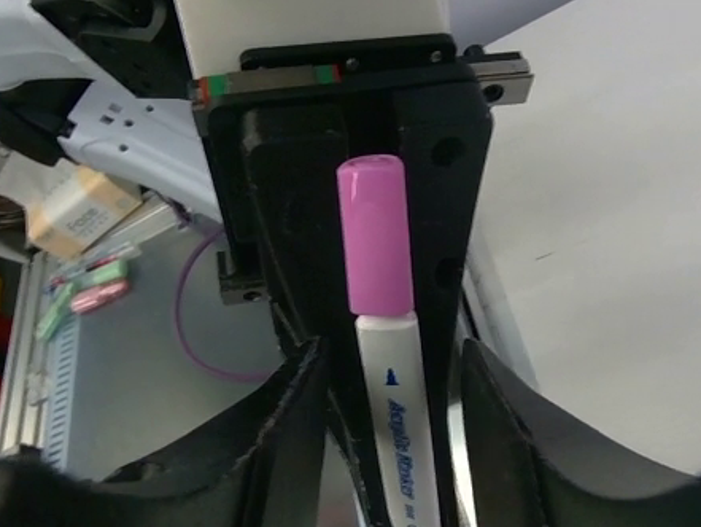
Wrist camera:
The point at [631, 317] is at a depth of 46.5 cm.
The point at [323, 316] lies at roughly 14.9 cm from the camera.
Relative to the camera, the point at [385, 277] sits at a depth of 12.5 cm.
